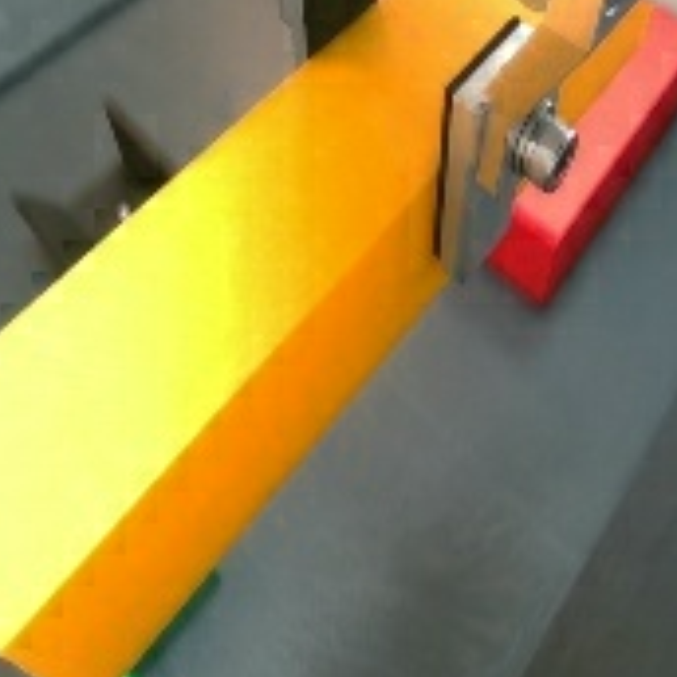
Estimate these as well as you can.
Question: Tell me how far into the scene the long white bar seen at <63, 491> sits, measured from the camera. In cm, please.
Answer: Not in this picture.

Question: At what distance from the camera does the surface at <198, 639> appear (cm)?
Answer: 33

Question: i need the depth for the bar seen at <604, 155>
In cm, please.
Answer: 38

